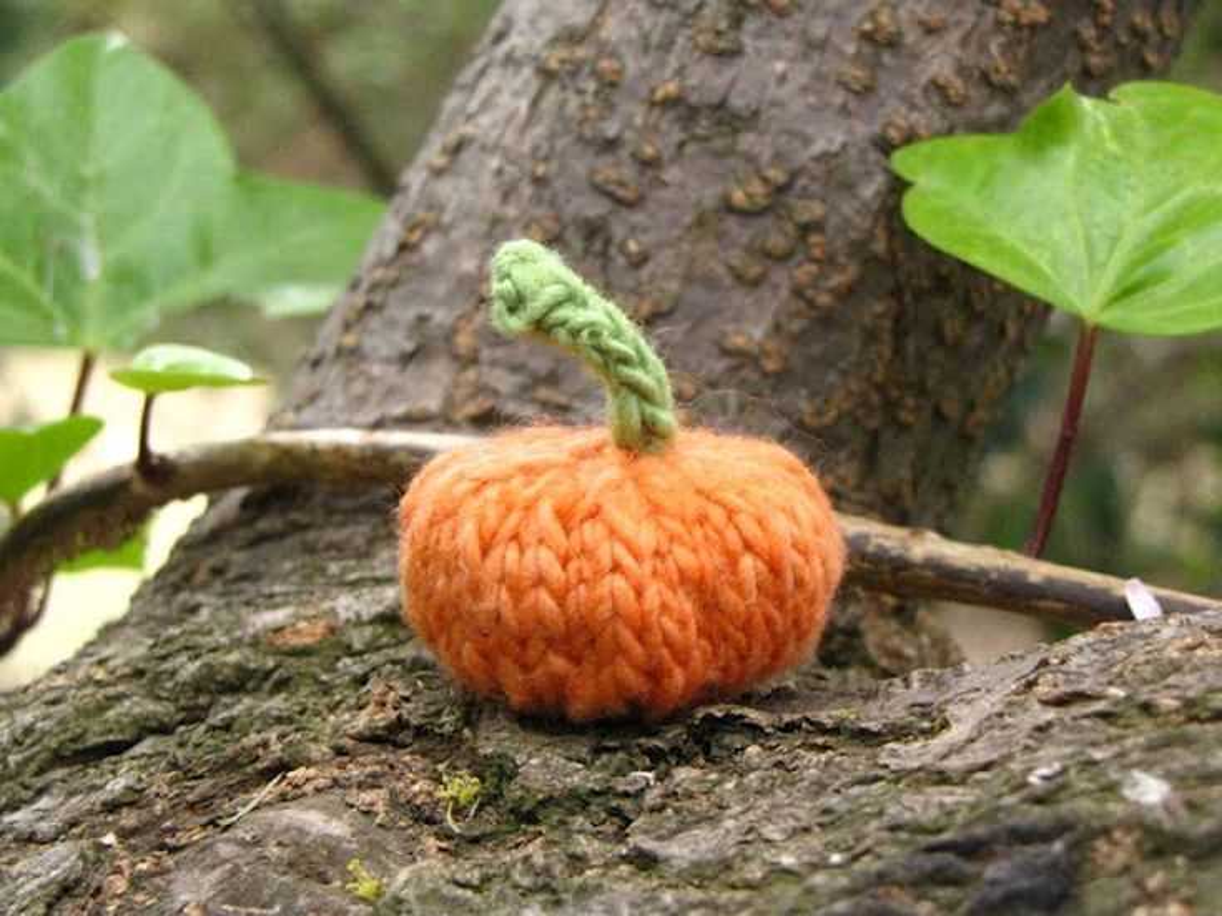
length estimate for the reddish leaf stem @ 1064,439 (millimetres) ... 36
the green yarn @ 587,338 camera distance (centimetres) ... 33
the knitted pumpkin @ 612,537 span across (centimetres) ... 5
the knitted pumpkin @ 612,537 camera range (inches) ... 13
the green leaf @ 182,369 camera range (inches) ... 15
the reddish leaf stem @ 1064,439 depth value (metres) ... 0.38
